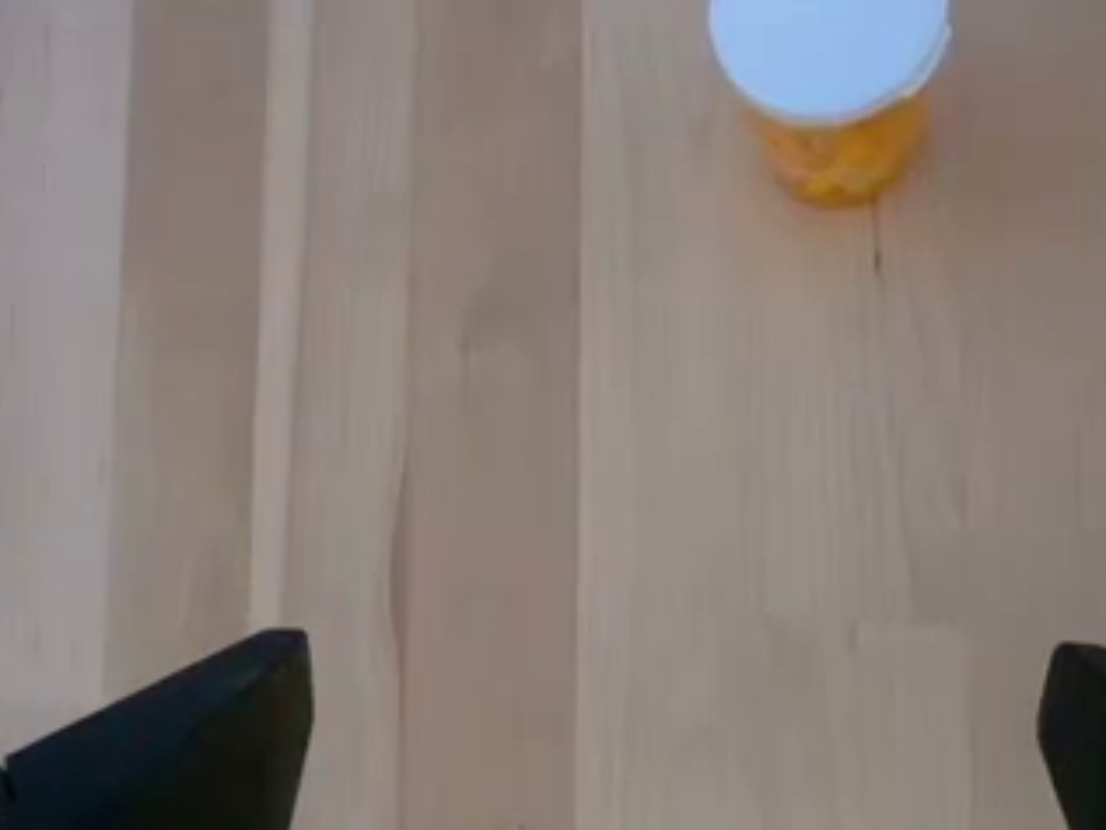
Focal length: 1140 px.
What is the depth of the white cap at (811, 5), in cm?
21.4
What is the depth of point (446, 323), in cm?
30.5
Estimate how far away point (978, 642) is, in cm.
26.1
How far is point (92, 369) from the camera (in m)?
0.336
